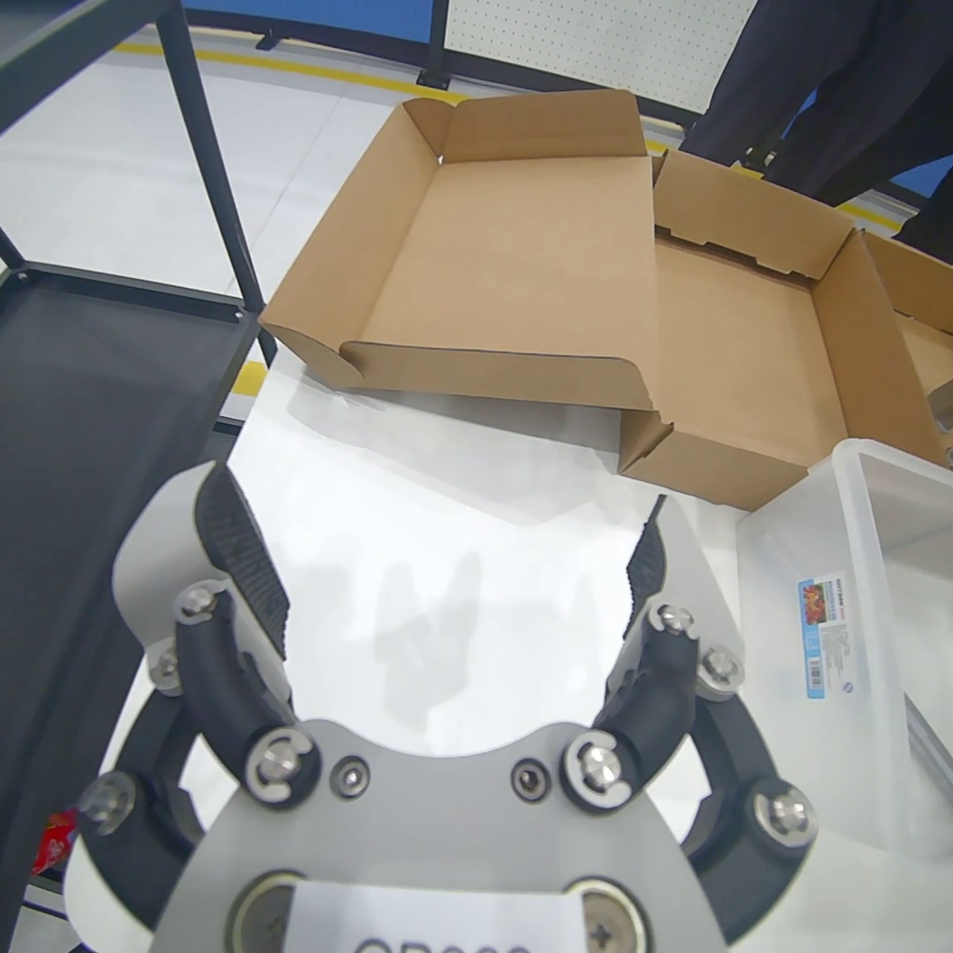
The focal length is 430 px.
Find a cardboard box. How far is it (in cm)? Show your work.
Pixel: (481, 256)
Edge pixels: (317, 227), (653, 251)
Span in pixels = sqrt((653 - 317)^2 + (251 - 227)^2) = 337 px
Real span ≈ 24.4 cm
Depth = focal length * real span / span in pixels = 430 * 24.4 / 337 = 31.1 cm
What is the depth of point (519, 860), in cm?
5.2
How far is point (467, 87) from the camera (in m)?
1.516
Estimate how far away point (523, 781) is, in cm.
5.9
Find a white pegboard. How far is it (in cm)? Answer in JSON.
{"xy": [665, 50], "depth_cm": 131.2}
